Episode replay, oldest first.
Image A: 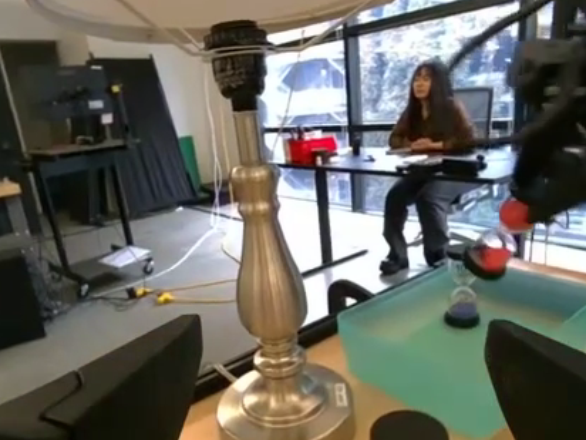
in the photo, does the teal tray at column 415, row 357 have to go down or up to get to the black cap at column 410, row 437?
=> down
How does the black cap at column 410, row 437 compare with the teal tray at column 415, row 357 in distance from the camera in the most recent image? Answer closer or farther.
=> closer
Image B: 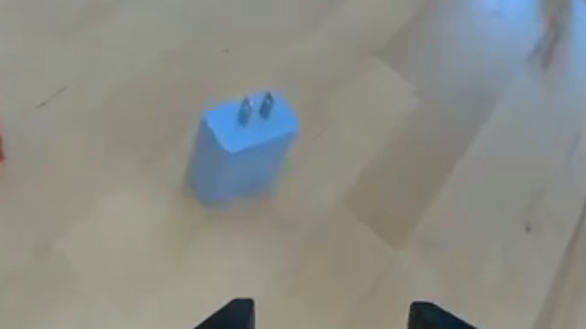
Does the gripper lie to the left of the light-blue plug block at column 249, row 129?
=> nope
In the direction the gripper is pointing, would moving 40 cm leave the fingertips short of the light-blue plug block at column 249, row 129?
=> nope
